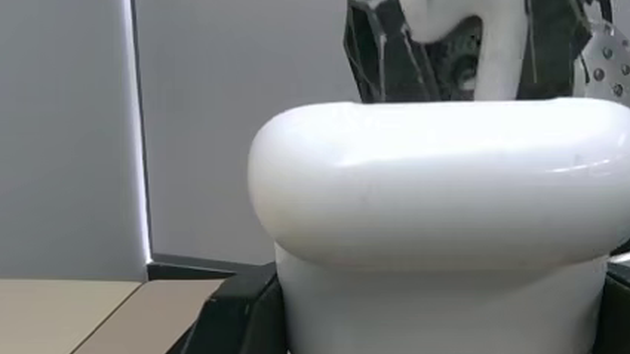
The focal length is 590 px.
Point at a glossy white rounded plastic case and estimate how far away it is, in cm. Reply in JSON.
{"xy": [443, 233], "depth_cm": 7.1}
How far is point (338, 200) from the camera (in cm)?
6.9
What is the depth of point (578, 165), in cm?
6.9
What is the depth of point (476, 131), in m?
0.071
